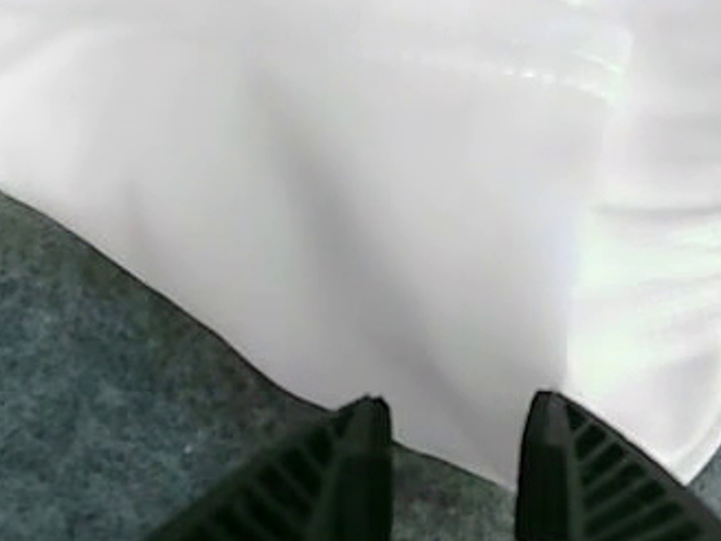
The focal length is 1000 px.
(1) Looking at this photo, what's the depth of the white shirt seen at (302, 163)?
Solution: 14.9 cm
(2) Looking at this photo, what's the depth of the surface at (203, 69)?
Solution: 15.5 cm
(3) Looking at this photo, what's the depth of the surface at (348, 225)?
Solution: 14.6 cm
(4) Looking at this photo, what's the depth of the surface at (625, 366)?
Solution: 13.9 cm
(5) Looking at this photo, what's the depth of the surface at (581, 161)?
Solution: 14.2 cm
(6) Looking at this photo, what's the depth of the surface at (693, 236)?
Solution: 14.2 cm
